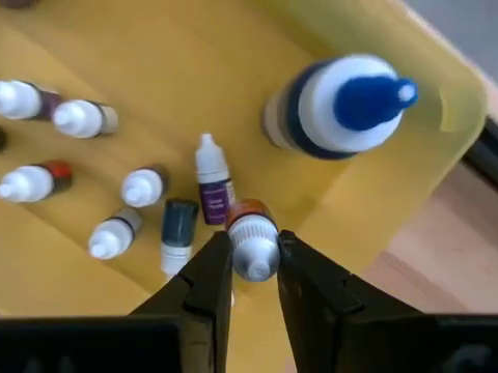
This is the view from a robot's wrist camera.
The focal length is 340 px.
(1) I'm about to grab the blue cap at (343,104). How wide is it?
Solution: My estimate is 1.2 centimetres.
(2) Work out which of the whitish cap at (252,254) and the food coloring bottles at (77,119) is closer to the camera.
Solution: That's the whitish cap.
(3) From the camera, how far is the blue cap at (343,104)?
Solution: 8.9 centimetres from the camera.
